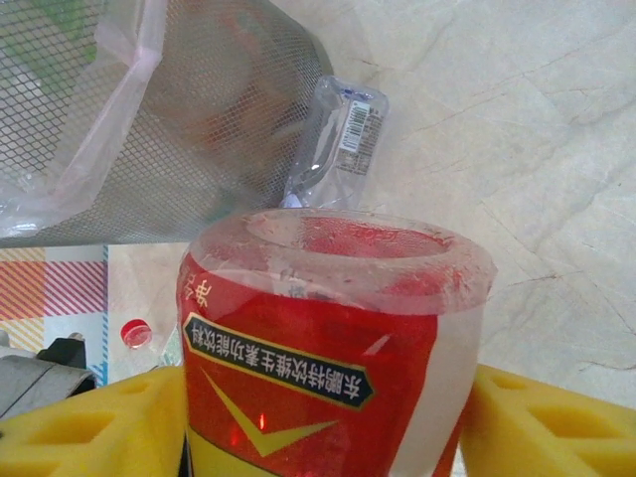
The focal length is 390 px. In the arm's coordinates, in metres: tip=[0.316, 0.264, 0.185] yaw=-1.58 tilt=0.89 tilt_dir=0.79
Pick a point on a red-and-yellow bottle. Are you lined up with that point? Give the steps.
Red-and-yellow bottle: at (318, 338)
Spot straight below the gripper: (319, 387)
Error right in the image ≈ 0.019 m
Error up in the image ≈ 0.016 m
Image right, in the arm's axes = (cos(yaw), sin(yaw)) = (cos(-1.58), sin(-1.58)) = (-0.009, -1.000)
Image up, in the arm's axes = (-sin(yaw), cos(yaw)) = (1.000, -0.009)
Move = error right × image right + error up × image up = 0.019 × (-0.009, -1.000) + 0.016 × (1.000, -0.009) = (0.016, -0.019) m
Goal = tip + move = (0.316, 0.264) + (0.016, -0.019) = (0.332, 0.245) m
Distance to move = √(0.016² + (-0.019)²) = 0.025 m
Lined up (within 0.02 m)? 0.025 ≥ 0.02, so no
